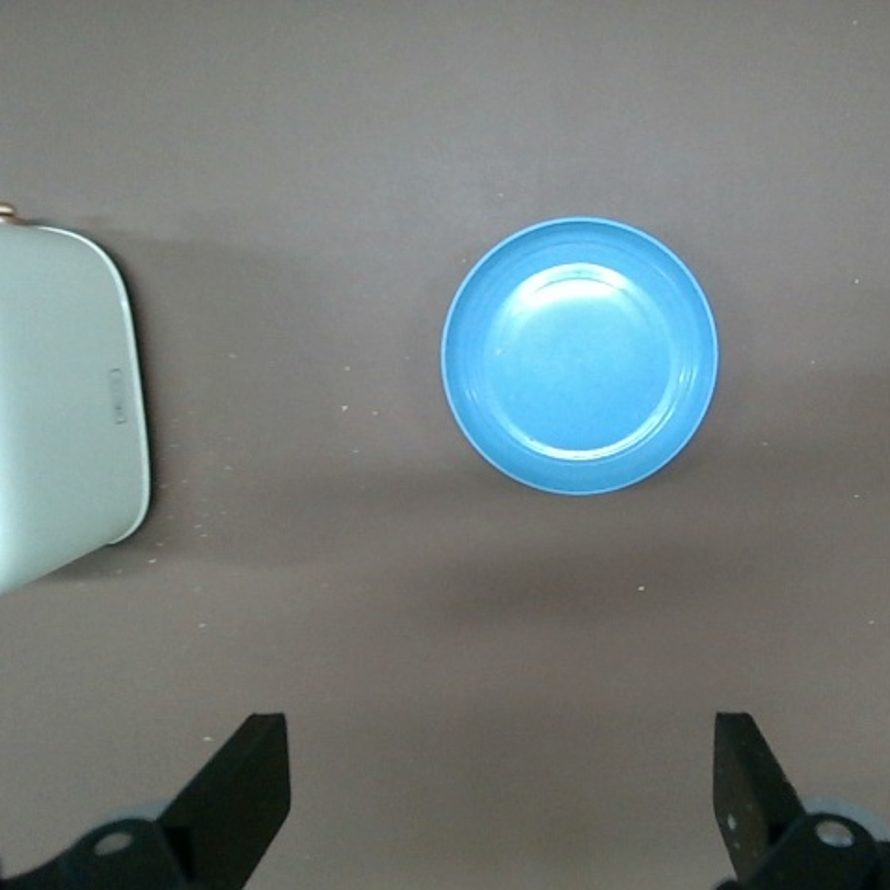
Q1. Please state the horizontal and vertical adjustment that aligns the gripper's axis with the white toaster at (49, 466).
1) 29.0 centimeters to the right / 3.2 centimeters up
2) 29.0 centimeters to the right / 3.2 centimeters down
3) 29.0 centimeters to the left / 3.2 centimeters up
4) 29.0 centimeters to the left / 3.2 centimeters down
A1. 3

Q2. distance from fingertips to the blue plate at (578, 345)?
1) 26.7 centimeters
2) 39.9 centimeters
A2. 2

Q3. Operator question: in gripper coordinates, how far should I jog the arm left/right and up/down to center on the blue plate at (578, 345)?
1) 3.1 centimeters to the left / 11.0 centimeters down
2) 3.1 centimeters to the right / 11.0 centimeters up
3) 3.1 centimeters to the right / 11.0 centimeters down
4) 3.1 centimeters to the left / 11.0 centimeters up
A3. 2

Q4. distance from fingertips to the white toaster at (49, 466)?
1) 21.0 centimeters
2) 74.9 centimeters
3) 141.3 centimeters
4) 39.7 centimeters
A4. 4

